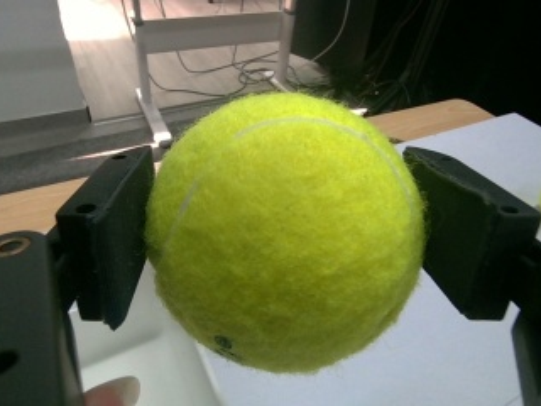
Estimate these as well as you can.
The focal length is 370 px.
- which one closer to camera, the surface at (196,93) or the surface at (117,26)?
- The surface at (196,93).
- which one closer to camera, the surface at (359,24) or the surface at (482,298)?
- The surface at (482,298).
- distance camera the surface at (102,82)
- 1.98 m.
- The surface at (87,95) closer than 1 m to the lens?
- No.
